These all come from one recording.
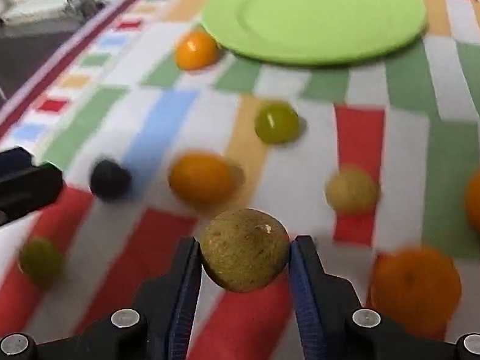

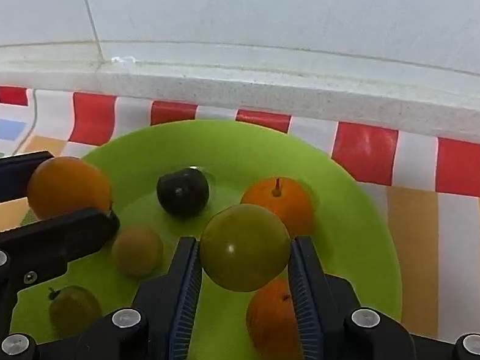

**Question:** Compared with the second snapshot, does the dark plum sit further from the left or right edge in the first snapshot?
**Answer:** Right

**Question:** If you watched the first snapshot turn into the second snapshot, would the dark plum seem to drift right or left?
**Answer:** Right

